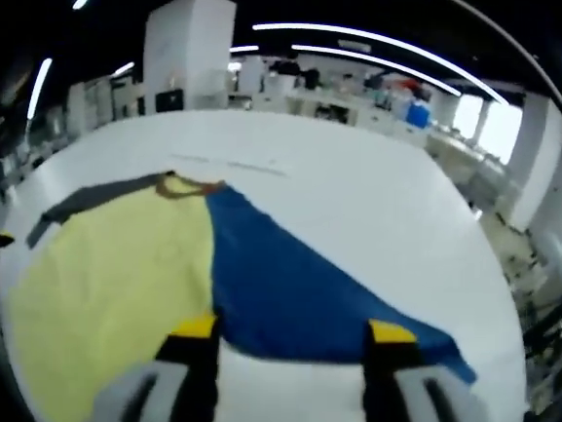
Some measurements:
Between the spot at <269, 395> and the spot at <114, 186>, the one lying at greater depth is the spot at <114, 186>.
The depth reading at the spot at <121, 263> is 17.6 cm.
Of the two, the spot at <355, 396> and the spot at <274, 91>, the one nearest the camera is the spot at <355, 396>.
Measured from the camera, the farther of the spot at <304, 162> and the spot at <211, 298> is the spot at <304, 162>.
